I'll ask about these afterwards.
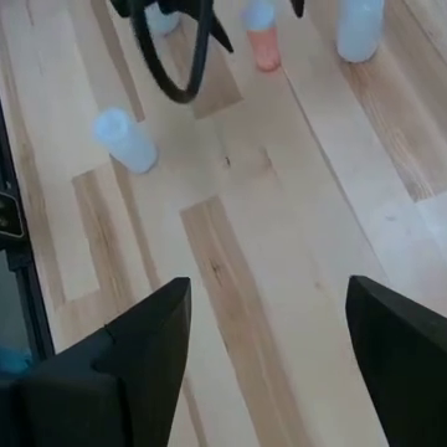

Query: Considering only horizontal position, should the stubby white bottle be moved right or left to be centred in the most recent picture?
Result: left
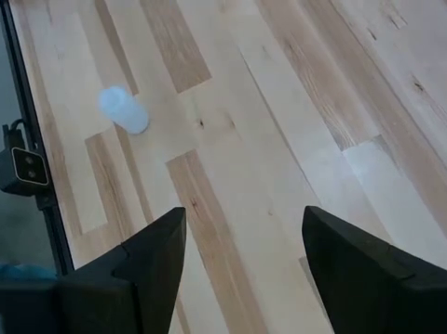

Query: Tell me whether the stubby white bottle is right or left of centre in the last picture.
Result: left
